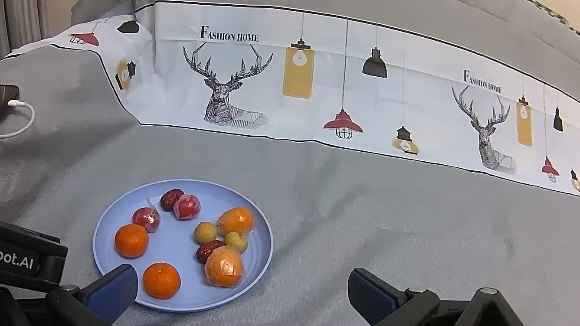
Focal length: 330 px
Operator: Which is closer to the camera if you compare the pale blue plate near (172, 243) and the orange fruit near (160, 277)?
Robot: the orange fruit
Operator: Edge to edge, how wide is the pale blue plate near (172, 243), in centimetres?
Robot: roughly 20.1 cm
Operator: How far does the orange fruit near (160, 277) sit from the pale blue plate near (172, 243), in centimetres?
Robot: roughly 7.4 cm
